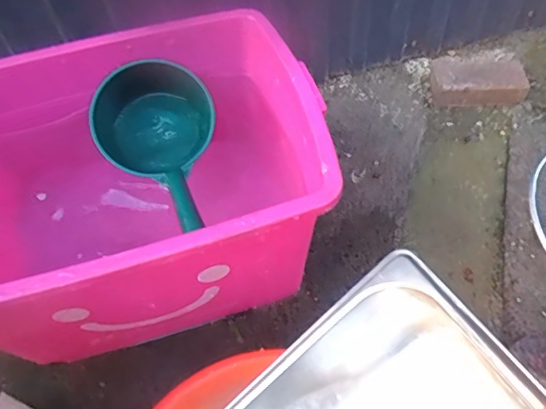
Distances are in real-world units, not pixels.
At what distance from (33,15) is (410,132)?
80.7 cm

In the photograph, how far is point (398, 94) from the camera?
1.142 metres

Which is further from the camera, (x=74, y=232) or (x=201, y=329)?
(x=201, y=329)

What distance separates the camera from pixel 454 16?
112.4 cm

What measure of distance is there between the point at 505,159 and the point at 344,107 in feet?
1.238

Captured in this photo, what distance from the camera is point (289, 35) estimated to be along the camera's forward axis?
1.042 metres

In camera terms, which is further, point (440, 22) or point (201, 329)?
point (440, 22)

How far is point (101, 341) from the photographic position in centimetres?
74.1

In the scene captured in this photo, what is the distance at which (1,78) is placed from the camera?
2.433 feet

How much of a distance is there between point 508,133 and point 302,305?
0.626 meters

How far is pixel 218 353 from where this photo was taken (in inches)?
31.71

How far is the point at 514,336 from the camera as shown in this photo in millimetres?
776

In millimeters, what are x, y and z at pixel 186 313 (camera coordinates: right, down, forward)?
(-137, 173, 743)

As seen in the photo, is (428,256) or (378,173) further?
(378,173)

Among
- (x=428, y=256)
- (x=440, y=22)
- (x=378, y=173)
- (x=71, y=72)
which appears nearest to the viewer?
(x=71, y=72)

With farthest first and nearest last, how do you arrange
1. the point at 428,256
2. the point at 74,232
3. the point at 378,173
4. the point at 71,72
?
the point at 378,173 → the point at 428,256 → the point at 71,72 → the point at 74,232

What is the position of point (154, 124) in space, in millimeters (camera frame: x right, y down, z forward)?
(-202, -137, 795)

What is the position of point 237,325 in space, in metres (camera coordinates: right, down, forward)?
(-0.063, 0.213, 0.820)

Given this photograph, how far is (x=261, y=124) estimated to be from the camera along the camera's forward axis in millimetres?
793

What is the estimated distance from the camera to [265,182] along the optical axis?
0.798 metres

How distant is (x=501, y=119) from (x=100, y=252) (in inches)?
35.90

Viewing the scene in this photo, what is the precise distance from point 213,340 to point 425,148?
61.8 centimetres

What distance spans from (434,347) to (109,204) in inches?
19.10
